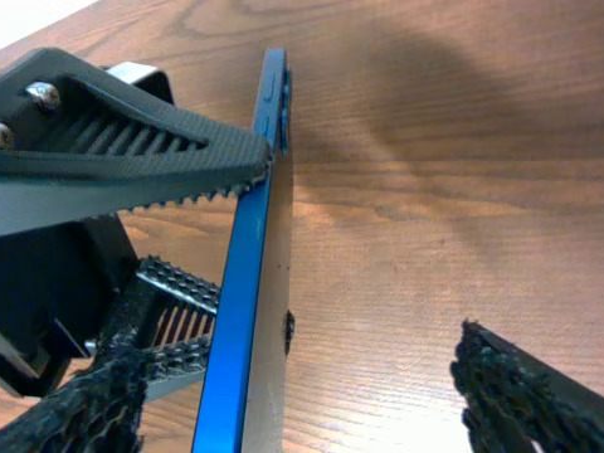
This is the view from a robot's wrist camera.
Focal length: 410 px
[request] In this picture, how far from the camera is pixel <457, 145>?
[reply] 30.3 centimetres
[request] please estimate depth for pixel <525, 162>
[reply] 28.0 centimetres
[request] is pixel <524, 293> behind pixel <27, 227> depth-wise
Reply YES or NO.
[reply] YES
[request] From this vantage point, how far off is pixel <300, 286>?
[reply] 33.7 centimetres
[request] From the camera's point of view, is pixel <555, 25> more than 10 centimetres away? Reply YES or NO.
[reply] YES
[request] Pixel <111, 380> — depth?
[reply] 7.9 centimetres
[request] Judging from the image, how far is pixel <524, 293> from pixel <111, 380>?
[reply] 25.9 centimetres
